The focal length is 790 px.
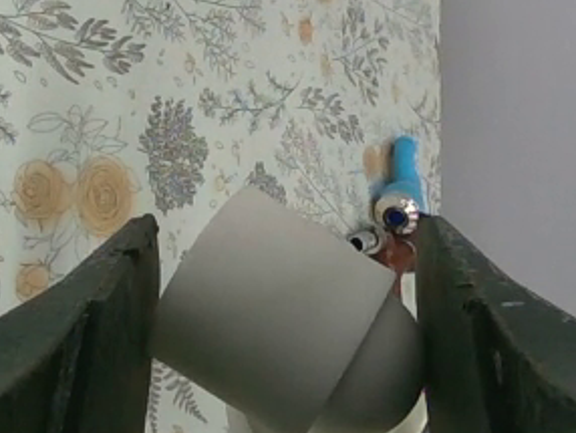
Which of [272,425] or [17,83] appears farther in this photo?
[17,83]

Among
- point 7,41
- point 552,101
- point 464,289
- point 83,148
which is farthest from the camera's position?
point 552,101

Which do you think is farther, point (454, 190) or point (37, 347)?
point (454, 190)

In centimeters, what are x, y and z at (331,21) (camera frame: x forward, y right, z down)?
(59.7, 3.3, -15.1)

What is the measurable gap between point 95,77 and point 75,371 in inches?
11.90

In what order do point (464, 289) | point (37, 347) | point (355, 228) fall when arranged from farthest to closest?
point (355, 228) → point (464, 289) → point (37, 347)

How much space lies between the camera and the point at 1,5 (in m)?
0.326

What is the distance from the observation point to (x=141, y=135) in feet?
1.332

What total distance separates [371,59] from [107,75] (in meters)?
0.330

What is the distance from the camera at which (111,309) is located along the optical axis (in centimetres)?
10.9

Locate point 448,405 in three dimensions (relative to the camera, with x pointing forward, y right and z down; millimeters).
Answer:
(124, 25, 29)

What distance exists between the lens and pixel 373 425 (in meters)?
0.132

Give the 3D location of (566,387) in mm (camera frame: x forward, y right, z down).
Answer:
(75, 26, 16)

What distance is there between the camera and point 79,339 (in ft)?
0.311

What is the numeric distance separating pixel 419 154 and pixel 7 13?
0.499m

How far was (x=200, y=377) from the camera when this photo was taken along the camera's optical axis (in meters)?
0.133

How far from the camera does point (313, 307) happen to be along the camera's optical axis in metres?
0.128

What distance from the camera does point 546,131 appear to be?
0.817 meters

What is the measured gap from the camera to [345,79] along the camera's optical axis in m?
0.618

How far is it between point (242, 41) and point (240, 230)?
37.2 cm

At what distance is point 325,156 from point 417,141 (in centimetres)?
19.9

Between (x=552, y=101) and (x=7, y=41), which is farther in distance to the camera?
(x=552, y=101)

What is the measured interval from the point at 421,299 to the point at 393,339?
1.4 centimetres
